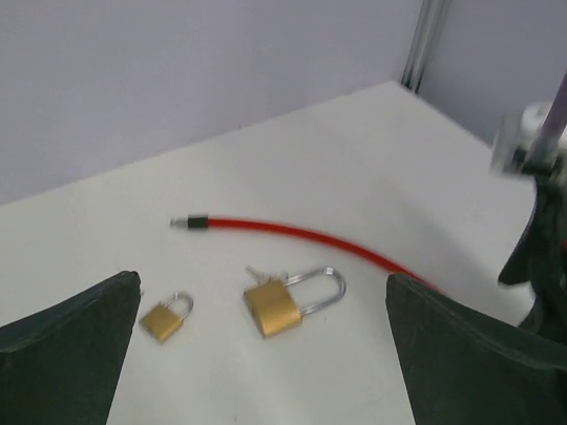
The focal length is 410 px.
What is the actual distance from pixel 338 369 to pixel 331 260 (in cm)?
13.6

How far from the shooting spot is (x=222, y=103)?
2.066 feet

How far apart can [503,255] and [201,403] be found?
0.40 m

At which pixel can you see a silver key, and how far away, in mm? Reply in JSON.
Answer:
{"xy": [259, 278], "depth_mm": 476}

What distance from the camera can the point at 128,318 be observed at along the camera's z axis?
0.446 ft

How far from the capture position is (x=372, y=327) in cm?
43.7

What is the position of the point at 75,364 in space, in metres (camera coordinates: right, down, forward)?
(-0.052, 0.038, 0.098)

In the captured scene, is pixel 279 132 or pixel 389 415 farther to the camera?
pixel 279 132

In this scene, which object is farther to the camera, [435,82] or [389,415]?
[435,82]

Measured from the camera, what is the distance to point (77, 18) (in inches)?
17.91

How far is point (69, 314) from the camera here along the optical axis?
0.323ft

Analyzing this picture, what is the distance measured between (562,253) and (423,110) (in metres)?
0.53

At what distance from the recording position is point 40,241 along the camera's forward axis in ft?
1.66

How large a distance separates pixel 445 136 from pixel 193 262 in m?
0.46

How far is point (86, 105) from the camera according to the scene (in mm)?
524

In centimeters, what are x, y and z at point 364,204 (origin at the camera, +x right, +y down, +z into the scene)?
(11.1, -1.1, 56.6)

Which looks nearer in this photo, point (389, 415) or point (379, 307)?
point (389, 415)

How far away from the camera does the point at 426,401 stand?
113 millimetres

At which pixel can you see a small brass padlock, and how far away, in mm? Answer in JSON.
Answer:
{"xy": [164, 317], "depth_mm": 427}
